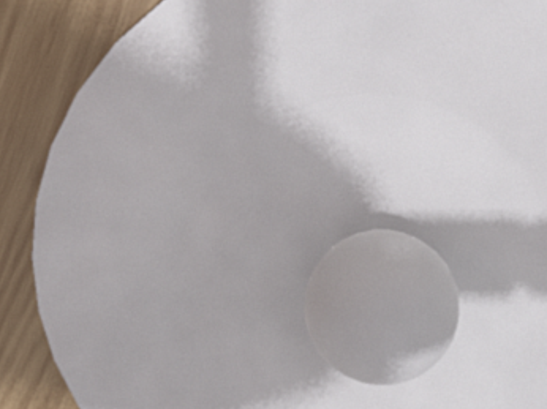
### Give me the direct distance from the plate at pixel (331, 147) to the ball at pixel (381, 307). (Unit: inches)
That's roughly 2.7 inches.

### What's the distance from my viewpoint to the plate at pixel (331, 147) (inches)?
10.6 inches from the camera.

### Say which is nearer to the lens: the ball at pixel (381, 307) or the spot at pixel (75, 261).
That's the ball at pixel (381, 307).

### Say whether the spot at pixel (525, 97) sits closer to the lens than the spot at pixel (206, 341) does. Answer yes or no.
Yes.

